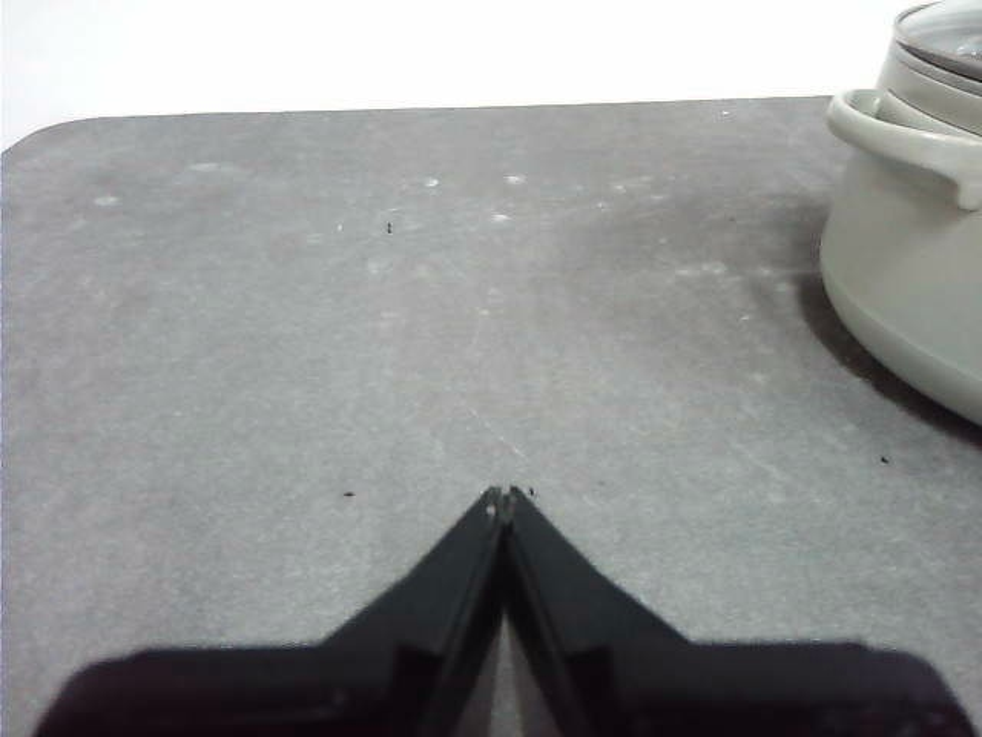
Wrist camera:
- left/right + up/down from the gripper's centerline to the pot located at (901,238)
- right: 161 millimeters, up: 21 millimeters
- left/right + up/down from the gripper's centerline to the lid
- right: 205 millimeters, up: 105 millimeters
- Give the along-axis distance from the fingertip plane to the pot.
- about 181 millimeters
- By how much should the gripper move forward to bring its tips level with the lid?
- about 255 millimeters
